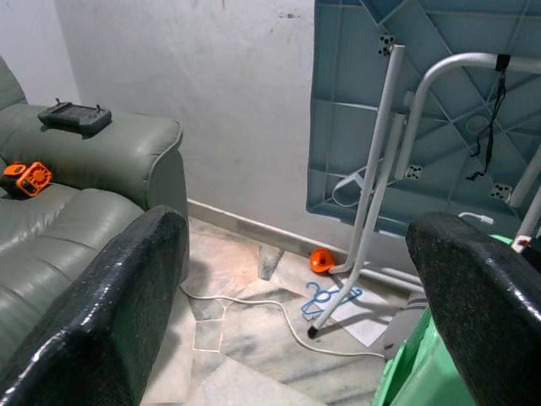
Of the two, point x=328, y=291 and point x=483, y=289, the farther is point x=328, y=291.
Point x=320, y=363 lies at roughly 101.1 centimetres from the camera.
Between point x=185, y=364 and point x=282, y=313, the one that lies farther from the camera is point x=282, y=313.
